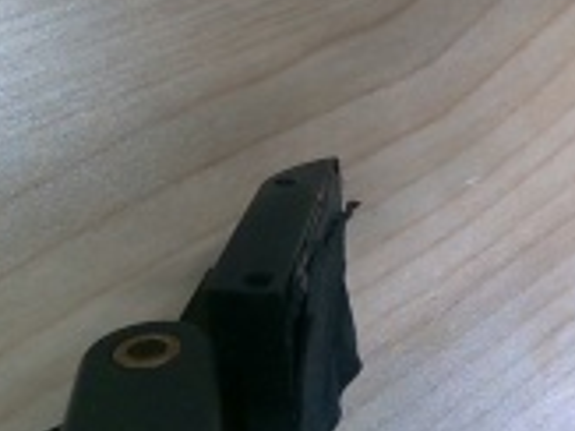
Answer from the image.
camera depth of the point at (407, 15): 5 inches
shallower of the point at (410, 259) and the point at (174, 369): The point at (174, 369)
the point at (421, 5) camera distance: 5 inches
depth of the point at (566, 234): 5 inches
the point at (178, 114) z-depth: 5 inches
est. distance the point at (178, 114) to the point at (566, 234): 3 inches
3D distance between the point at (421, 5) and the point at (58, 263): 3 inches
